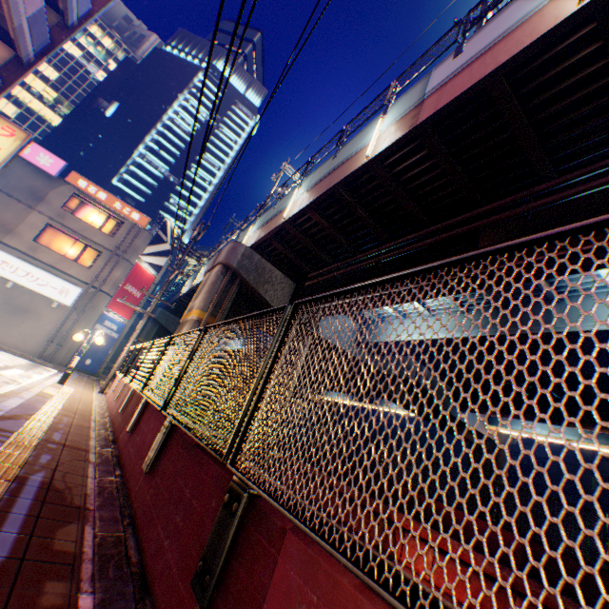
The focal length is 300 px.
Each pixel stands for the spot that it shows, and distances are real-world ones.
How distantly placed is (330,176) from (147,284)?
68.6 ft

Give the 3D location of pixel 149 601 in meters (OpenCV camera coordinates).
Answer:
(-1.09, 2.09, 2.14)

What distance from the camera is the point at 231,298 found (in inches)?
631

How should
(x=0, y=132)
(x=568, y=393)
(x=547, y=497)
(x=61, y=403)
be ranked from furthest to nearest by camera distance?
(x=0, y=132) > (x=547, y=497) > (x=61, y=403) > (x=568, y=393)

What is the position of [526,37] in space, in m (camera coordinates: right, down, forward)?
(4.36, -5.24, 5.98)

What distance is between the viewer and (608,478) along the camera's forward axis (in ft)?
101

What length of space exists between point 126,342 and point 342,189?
241 ft

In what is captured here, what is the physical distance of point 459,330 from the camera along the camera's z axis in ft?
46.6

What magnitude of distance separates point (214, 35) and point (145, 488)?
212 inches

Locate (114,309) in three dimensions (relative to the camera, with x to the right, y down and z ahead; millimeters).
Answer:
(-14787, 408, 23719)

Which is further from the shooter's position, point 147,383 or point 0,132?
point 0,132

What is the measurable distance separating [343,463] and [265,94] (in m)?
78.0

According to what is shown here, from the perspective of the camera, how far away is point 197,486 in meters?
2.50

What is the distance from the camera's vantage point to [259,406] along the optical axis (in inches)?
79.4

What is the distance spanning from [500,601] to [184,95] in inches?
2938

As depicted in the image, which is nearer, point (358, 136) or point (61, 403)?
point (61, 403)

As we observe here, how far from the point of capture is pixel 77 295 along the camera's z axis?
851 inches

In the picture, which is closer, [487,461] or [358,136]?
[358,136]

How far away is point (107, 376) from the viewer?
3052 centimetres

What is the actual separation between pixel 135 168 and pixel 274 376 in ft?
202

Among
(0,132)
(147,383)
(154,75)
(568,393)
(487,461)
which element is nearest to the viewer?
(568,393)

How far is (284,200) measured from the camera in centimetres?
1535

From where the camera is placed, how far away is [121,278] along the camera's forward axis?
77.6ft
